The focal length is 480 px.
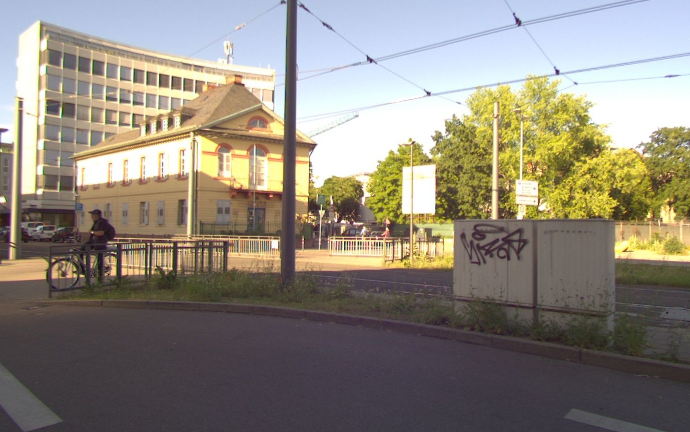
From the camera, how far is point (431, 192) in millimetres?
60563

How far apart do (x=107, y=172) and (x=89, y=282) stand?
147ft

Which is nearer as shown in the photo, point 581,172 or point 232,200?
point 232,200

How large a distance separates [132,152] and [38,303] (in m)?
41.7

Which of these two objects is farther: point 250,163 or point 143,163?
point 143,163

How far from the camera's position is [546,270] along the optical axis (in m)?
5.69

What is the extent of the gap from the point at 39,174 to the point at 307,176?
43677mm

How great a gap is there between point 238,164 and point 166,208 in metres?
7.59

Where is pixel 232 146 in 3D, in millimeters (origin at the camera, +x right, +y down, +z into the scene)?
(-9139, -5504, 39590)

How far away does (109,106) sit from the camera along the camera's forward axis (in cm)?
7006

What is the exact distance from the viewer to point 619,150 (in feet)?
177

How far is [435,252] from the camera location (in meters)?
20.8

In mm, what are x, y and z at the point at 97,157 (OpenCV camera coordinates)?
(-25984, -6034, 52049)

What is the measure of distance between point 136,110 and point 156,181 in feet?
114

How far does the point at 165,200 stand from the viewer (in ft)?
137

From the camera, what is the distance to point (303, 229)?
40031mm

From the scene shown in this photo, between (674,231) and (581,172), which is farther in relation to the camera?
(581,172)

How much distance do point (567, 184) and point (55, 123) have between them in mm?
67443

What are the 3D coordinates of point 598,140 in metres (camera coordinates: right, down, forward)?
(32.62, -9.41, 59.66)

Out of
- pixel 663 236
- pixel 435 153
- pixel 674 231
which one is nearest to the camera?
pixel 663 236

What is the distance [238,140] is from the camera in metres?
39.8

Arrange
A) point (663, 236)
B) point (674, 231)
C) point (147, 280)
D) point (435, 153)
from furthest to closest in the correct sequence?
point (435, 153), point (674, 231), point (663, 236), point (147, 280)

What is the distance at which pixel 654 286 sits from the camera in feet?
19.1
